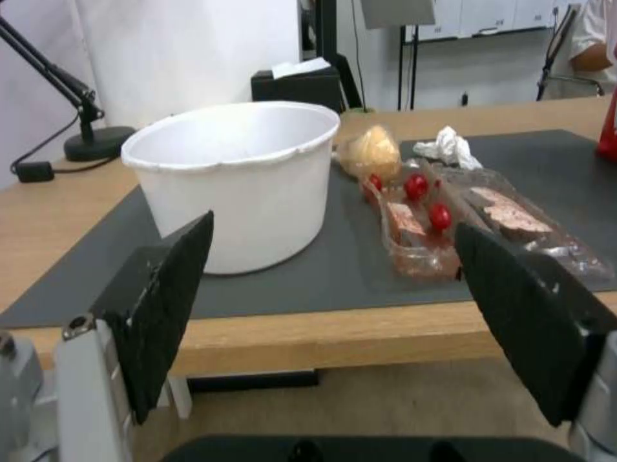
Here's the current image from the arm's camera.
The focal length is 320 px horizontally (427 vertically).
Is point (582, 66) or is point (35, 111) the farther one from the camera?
Of point (582, 66) and point (35, 111), the more remote from the camera is point (582, 66).

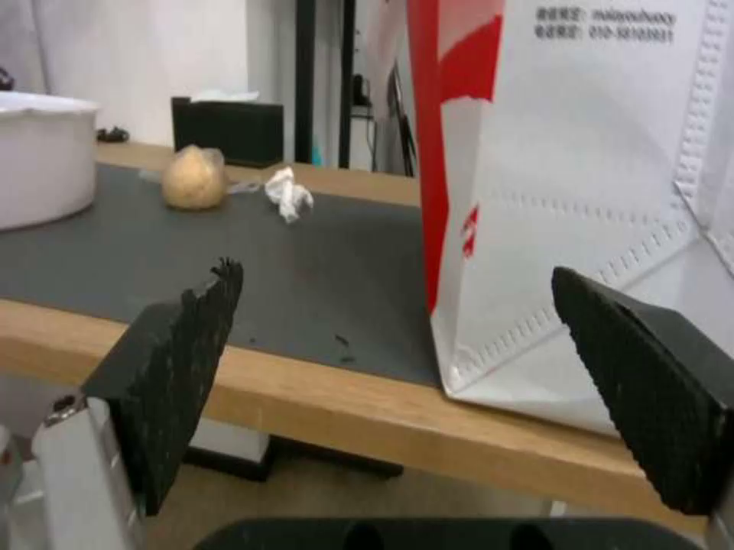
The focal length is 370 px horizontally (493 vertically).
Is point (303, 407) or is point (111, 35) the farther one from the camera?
Of point (303, 407) and point (111, 35), the more remote from the camera is point (111, 35).

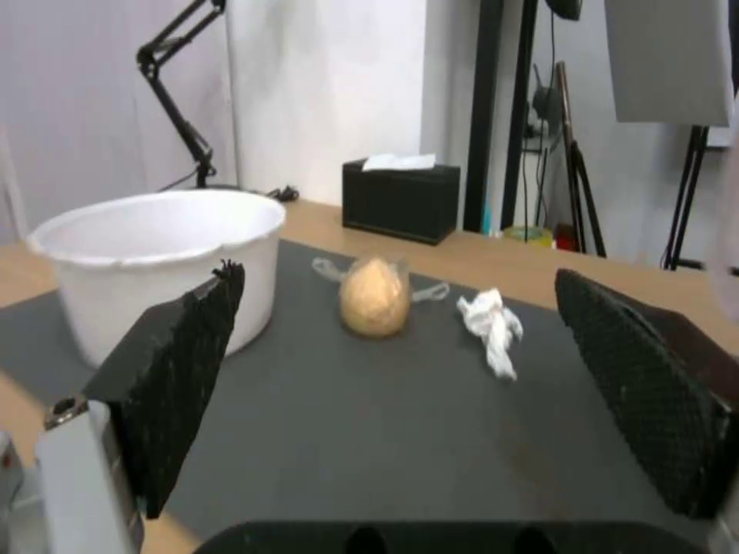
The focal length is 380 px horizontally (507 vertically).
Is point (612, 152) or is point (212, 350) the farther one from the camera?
Of point (612, 152) and point (212, 350), the more remote from the camera is point (612, 152).

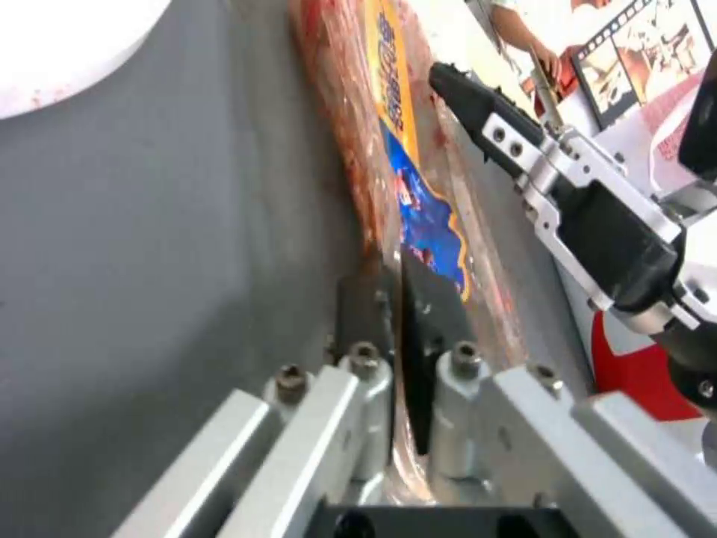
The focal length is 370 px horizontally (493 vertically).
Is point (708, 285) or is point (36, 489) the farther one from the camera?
Of point (708, 285) and point (36, 489), the more remote from the camera is point (708, 285).

